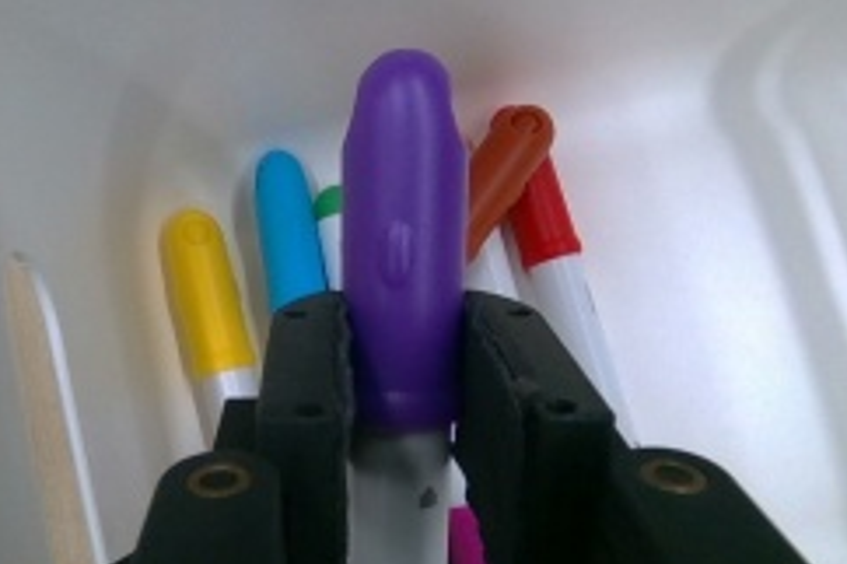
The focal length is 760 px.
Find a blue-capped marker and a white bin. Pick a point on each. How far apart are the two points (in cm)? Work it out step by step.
Blue-capped marker: pixel (285, 204), depth ≈ 20.8 cm
White bin: pixel (789, 47), depth ≈ 22.8 cm
Offset across the image ≈ 15.8 cm
Depth offset = 22.8 − 20.8 = 2.0 cm
Distance = √(offset across the image² + depth offset²) = √(15.8² + 2.0²) = 15.9 cm
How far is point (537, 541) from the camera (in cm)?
7.2
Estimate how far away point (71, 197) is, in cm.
14.6
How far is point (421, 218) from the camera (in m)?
0.100
